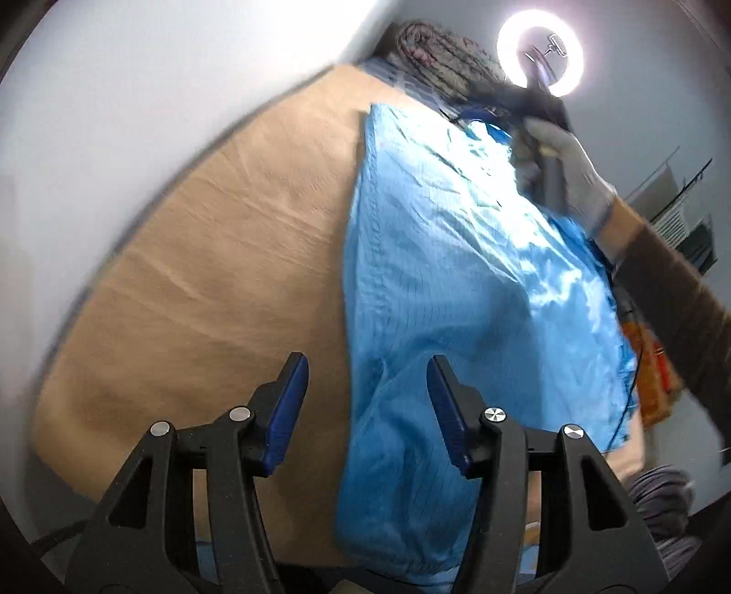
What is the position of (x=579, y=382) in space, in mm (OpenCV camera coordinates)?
(273, 119, 268)

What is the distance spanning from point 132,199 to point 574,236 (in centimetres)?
75.3

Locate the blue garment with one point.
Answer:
(462, 292)

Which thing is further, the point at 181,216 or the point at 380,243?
the point at 380,243

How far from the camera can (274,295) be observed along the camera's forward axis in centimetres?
15.4

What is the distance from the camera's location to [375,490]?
113 millimetres

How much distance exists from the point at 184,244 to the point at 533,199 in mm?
253

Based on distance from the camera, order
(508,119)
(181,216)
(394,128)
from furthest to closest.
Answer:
(394,128)
(508,119)
(181,216)

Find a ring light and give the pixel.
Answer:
(539,59)

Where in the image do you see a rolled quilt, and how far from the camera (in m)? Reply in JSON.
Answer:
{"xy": [438, 54], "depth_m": 0.844}

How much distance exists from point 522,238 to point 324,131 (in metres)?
0.307

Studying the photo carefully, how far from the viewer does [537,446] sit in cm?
6.0

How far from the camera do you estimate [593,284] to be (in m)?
0.478

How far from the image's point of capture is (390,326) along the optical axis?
0.170 meters

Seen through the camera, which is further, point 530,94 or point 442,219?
point 442,219

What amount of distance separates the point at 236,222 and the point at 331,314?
85 mm

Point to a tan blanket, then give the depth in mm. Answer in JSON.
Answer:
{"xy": [219, 274], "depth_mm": 142}

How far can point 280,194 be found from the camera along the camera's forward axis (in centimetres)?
19.1

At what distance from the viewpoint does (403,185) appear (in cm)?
26.7

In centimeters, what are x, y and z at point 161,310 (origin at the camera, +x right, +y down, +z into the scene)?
(-10.5, 1.1, 11.7)

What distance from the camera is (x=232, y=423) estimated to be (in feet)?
0.222
